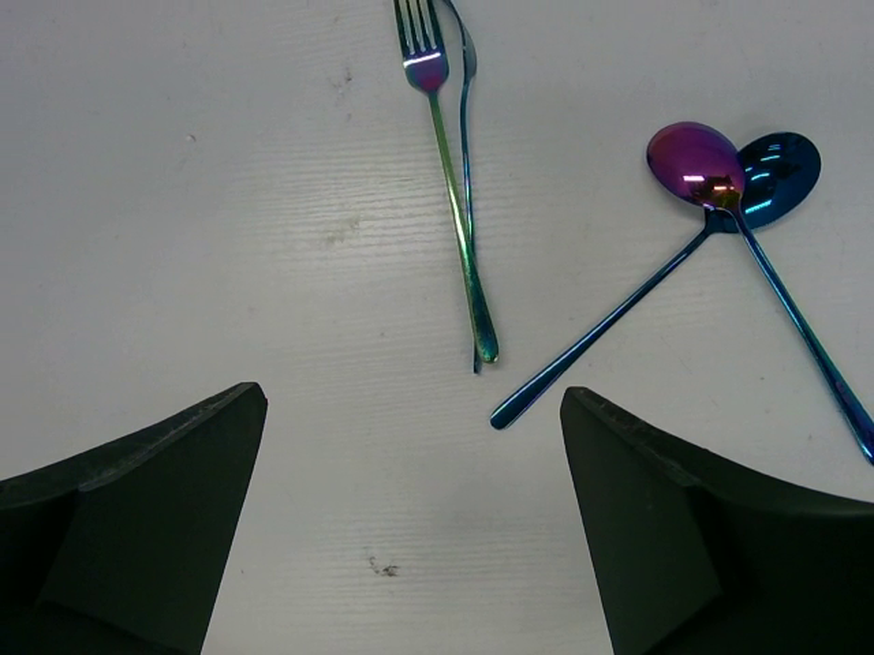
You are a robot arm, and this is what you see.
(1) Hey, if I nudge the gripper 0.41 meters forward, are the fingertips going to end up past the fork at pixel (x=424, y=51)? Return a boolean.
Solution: True
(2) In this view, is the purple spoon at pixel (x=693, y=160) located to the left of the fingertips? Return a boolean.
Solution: False
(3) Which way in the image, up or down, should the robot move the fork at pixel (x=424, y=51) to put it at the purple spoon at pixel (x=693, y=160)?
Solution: down
